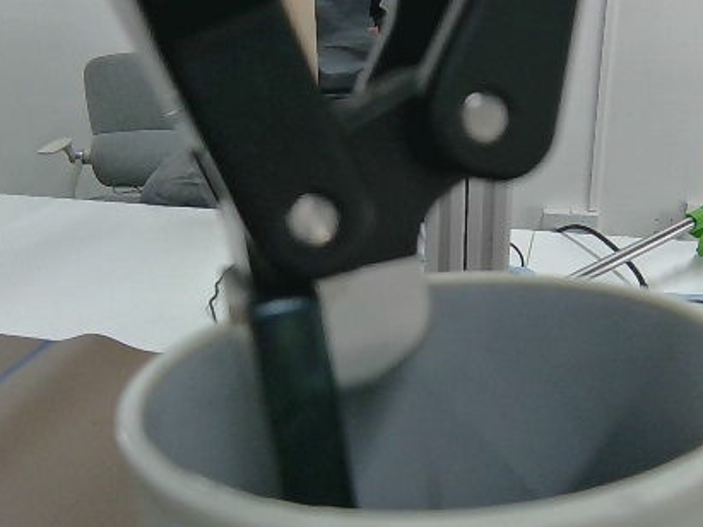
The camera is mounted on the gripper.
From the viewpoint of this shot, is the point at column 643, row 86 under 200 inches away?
yep
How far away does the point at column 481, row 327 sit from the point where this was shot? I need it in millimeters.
141 millimeters.
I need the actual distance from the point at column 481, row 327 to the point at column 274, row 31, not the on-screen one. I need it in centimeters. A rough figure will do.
Around 7 centimeters, point to point.
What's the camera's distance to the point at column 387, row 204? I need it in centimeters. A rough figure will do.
About 11 centimeters.
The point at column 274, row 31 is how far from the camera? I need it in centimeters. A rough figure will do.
Estimated at 10 centimeters.
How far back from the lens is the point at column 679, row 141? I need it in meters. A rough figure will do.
2.33 meters.
